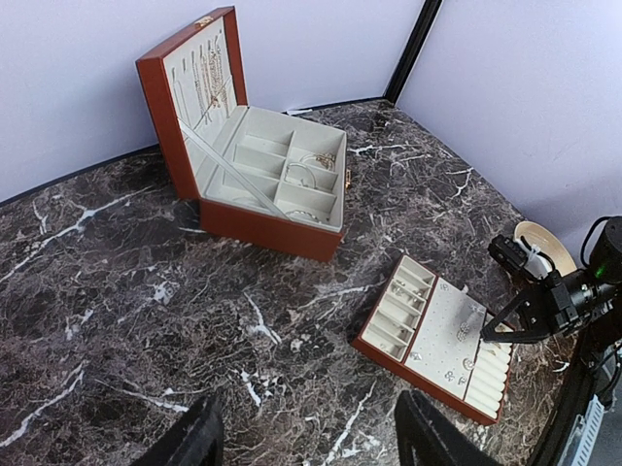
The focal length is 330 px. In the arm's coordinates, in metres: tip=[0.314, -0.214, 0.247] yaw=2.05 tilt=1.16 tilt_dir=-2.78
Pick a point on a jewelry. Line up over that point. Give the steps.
Jewelry: pixel (294, 164)
Going straight down, the gripper lands at: (244, 453)
Error right in the image ~ 0.035 m
Error up in the image ~ 0.383 m
Image right, in the arm's axes = (cos(yaw), sin(yaw)) = (cos(2.05), sin(2.05)) = (-0.461, 0.887)
Image up, in the arm's axes = (-sin(yaw), cos(yaw)) = (-0.887, -0.461)
Move = error right * image right + error up * image up = 0.035 * (-0.461, 0.887) + 0.383 * (-0.887, -0.461) = (-0.356, -0.146) m
Goal = tip + move = (0.314, -0.214) + (-0.356, -0.146) = (-0.042, -0.360) m
Distance to move = sqrt((-0.356)**2 + (-0.146)**2) = 0.385 m
Lined up to begin with (within 0.02 m)? 0.385 >= 0.02, so no
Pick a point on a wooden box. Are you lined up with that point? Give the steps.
Wooden box: pixel (251, 160)
Going straight down, the gripper lands at: (244, 453)
Error right in the image ~ -0.031 m, after correcting for the viewing angle (in raw pixels, the point is right of the landing spot)
Error up in the image ~ 0.395 m
Image right, in the arm's axes = (cos(yaw), sin(yaw)) = (cos(2.05), sin(2.05)) = (-0.461, 0.887)
Image up, in the arm's axes = (-sin(yaw), cos(yaw)) = (-0.887, -0.461)
Move = error right * image right + error up * image up = -0.031 * (-0.461, 0.887) + 0.395 * (-0.887, -0.461) = (-0.336, -0.210) m
Goal = tip + move = (0.314, -0.214) + (-0.336, -0.210) = (-0.022, -0.424) m
Distance to move = sqrt((-0.336)**2 + (-0.210)**2) = 0.396 m
Lined up (within 0.02 m)? 0.396 >= 0.02, so no
